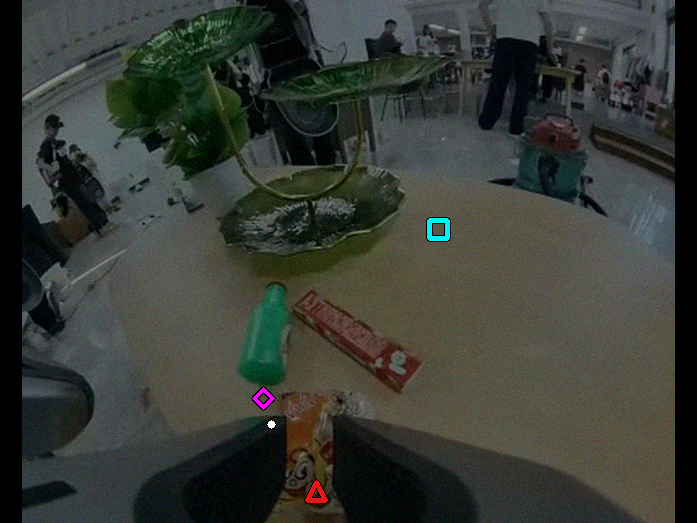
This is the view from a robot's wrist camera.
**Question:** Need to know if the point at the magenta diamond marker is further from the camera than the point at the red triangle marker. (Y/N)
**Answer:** Y.

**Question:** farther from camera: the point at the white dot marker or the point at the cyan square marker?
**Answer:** Between the point at the white dot marker and the point at the cyan square marker, the greater distance from the camera belongs to the point at the cyan square marker.

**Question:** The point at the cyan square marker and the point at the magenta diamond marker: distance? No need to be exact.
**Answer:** Between the point at the cyan square marker and the point at the magenta diamond marker, the distance is 26 cm.

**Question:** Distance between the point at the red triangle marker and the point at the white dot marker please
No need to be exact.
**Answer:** A string stretched from the point at the red triangle marker to the point at the white dot marker would measure 4 cm.

